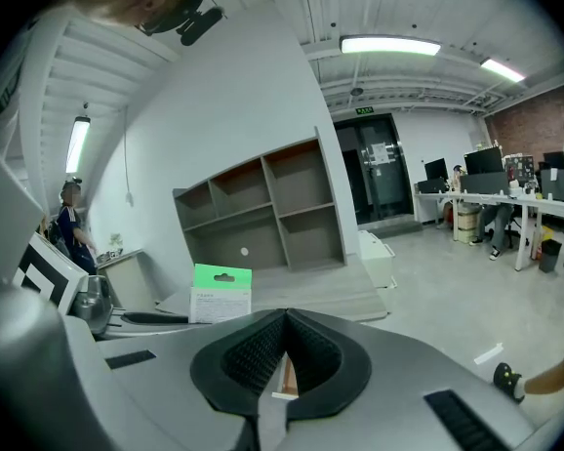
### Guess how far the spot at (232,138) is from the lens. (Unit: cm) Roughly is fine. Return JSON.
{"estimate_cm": 76}

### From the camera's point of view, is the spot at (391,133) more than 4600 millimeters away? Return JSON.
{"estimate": false}

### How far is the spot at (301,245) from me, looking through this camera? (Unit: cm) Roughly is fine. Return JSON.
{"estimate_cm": 76}

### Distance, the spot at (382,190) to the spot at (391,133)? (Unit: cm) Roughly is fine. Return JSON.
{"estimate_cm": 133}

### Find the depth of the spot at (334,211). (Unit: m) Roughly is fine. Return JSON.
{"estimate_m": 0.68}

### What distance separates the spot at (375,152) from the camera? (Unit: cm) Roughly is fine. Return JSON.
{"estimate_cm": 268}

